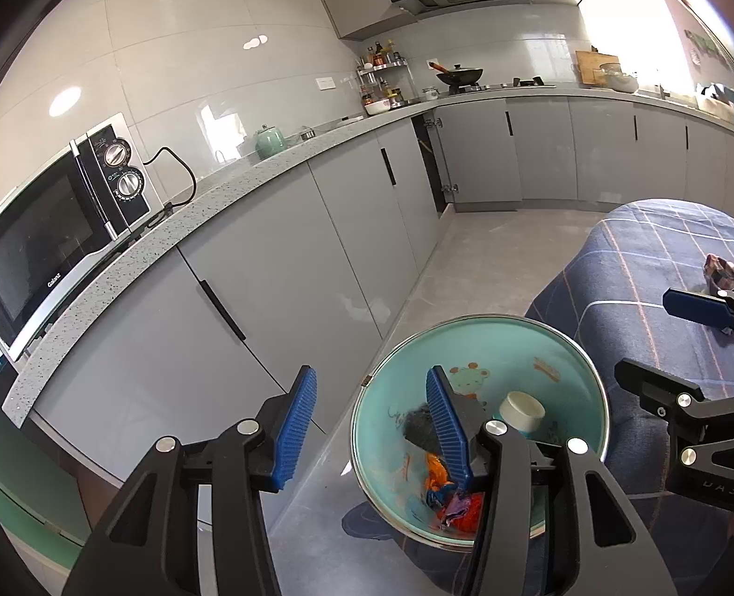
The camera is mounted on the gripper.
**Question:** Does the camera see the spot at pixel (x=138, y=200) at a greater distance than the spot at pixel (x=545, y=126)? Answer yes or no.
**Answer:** No.

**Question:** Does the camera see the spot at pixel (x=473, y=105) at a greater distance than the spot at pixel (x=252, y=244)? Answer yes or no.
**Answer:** Yes.

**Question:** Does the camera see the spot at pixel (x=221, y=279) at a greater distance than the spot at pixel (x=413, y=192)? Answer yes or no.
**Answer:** No.

